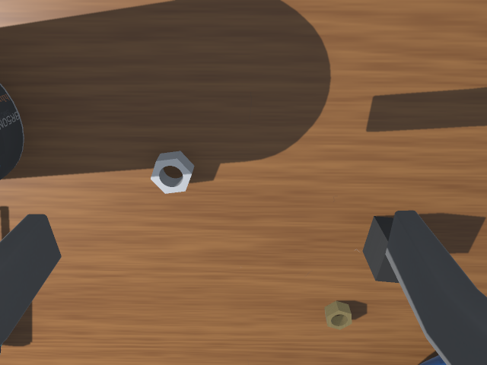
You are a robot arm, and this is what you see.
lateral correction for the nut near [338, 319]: Right
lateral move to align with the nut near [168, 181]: Left: 1.4 in
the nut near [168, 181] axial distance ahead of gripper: 3.2 in
